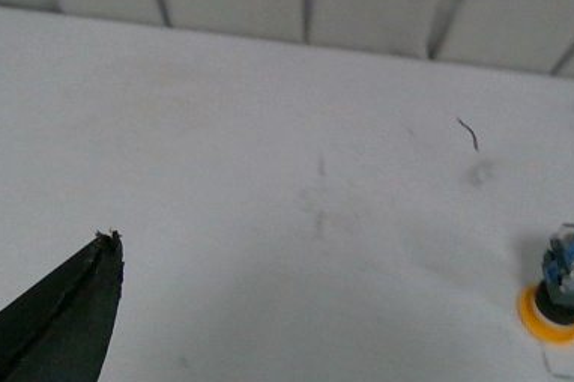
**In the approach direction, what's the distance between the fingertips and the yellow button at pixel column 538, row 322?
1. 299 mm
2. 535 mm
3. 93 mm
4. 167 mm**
4

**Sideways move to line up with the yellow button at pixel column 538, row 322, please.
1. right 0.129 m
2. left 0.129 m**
1

